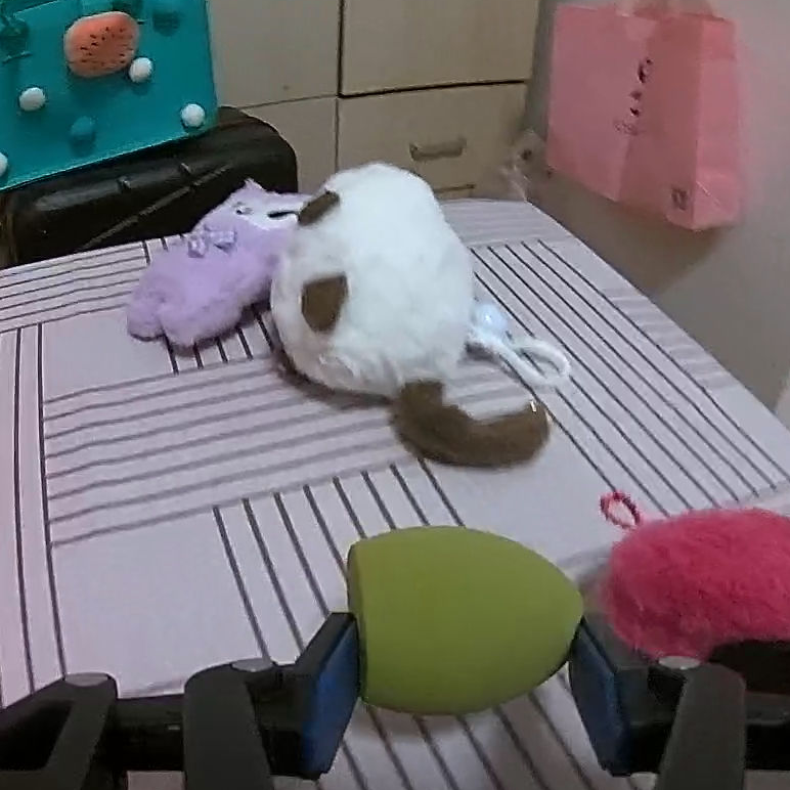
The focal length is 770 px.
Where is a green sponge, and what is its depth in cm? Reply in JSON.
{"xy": [464, 617], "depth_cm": 14.1}
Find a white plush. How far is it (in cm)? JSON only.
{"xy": [407, 312], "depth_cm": 24.6}
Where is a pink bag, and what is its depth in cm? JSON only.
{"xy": [646, 77], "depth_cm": 85.0}
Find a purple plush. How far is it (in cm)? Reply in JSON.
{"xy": [196, 284], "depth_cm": 27.7}
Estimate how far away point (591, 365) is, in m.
0.309
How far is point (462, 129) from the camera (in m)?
1.168
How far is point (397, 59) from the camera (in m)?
1.026
